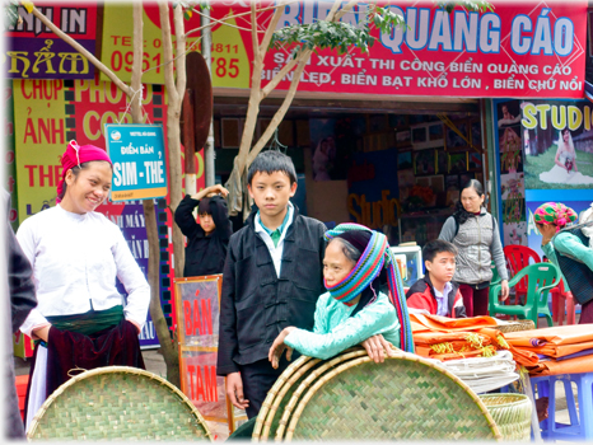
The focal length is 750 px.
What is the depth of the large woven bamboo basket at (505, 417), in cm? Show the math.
Edge pixels: (483, 403), (531, 404)
Physical size ≈ 20.1 cm
Size in pixels = √((531 - 483)² + (404 - 403)²) = 48 px
Depth = focal length × physical size / size in pixels = 750 × 20.1 / 48 = 314.1 cm
